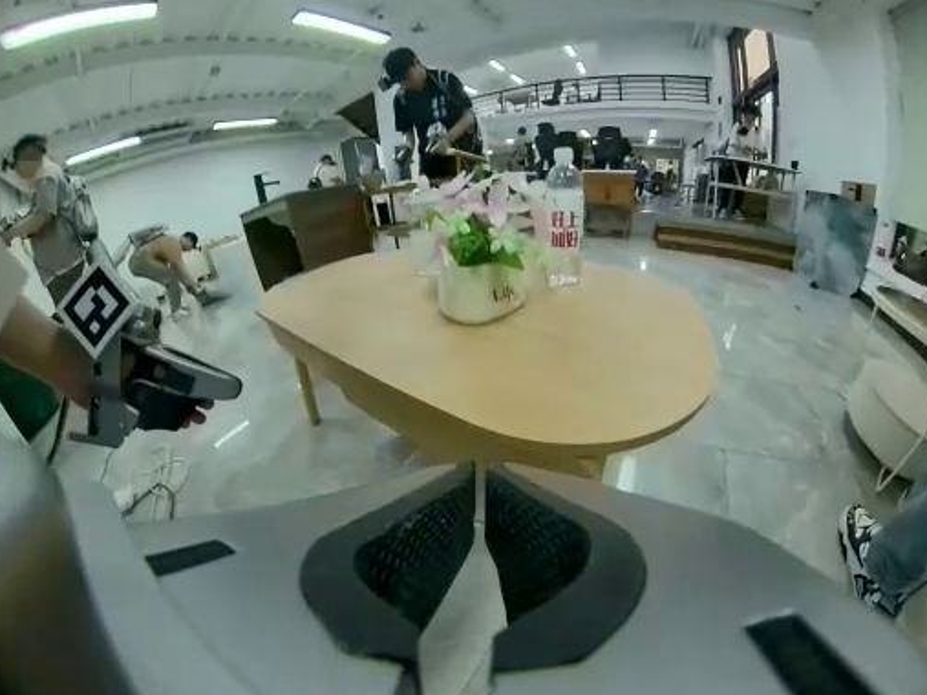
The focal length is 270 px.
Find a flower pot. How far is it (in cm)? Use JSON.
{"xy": [478, 293], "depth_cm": 34.5}
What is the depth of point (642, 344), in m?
0.29
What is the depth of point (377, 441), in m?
0.75
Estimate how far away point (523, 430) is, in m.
0.20
